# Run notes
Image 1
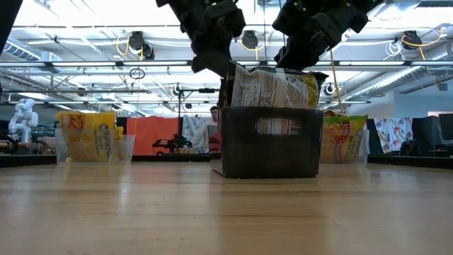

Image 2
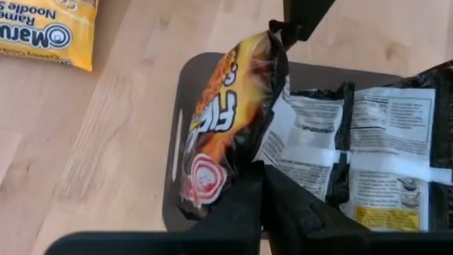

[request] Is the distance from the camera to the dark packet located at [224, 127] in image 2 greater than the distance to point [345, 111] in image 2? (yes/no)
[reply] No.
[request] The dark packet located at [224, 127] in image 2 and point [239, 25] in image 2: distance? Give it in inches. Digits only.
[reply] 8.5
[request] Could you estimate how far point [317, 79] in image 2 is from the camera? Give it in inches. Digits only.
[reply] 11.3
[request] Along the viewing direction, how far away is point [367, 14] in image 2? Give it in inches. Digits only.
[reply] 12.2
